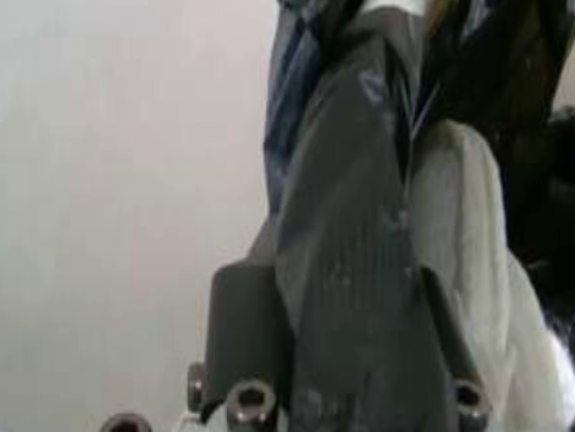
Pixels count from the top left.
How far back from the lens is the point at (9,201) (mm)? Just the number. 319
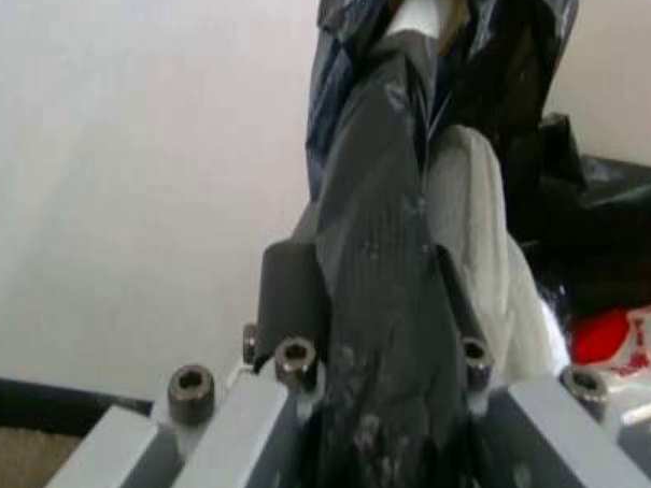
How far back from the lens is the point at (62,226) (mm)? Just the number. 329
